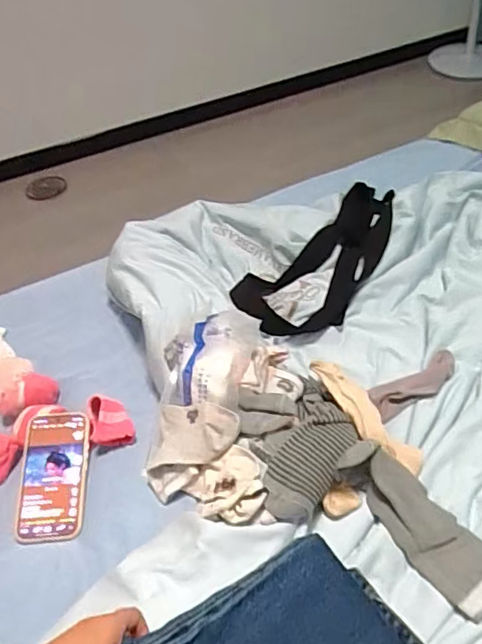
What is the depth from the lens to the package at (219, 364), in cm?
72.3
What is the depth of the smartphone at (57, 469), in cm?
71.2
